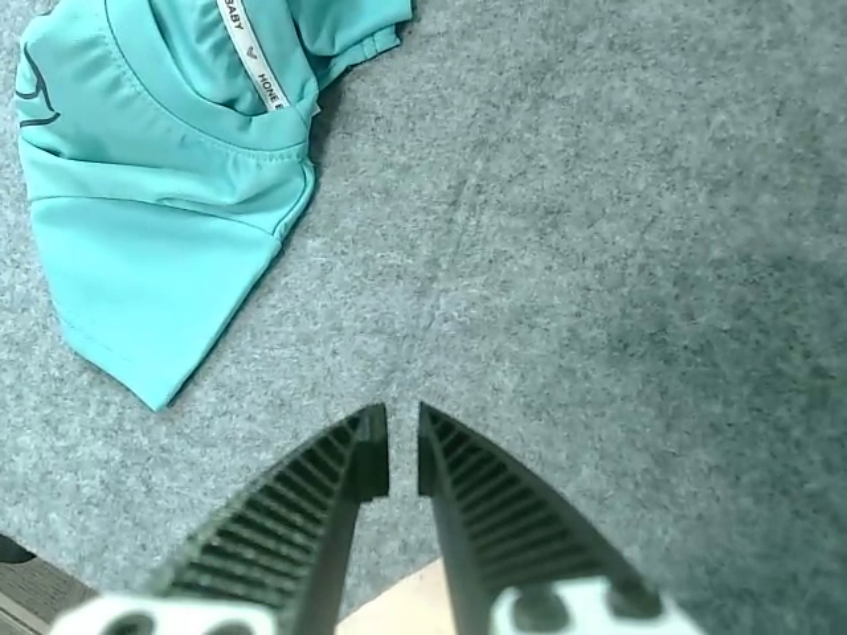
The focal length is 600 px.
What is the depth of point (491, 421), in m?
0.255
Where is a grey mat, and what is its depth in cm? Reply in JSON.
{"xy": [635, 200], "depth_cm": 25.5}
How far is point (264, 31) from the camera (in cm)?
25.8
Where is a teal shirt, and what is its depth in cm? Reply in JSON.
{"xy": [147, 200], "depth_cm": 29.2}
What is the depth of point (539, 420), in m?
0.250
